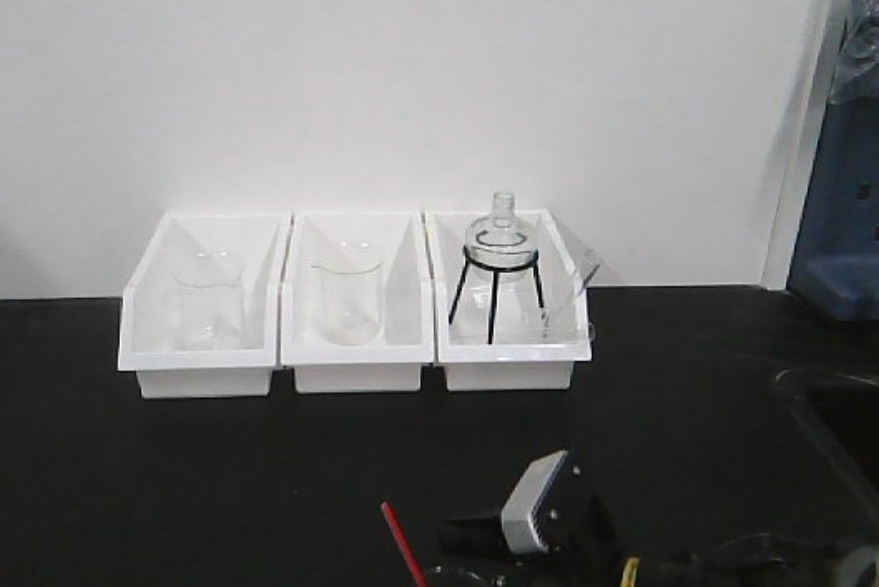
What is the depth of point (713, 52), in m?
0.946
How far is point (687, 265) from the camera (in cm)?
106.0
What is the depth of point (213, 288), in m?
1.008
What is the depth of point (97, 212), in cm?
98.8
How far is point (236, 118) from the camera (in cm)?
94.5
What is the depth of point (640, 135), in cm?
97.2
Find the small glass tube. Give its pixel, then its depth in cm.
(579, 288), 83.7 cm
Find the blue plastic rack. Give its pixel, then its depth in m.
(861, 253), 1.016 m
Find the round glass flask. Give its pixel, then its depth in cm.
(504, 238), 89.3 cm
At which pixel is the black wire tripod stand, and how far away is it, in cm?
(494, 286), 102.0 cm
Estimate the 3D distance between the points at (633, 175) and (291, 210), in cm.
41.6
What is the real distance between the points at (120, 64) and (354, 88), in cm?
26.4
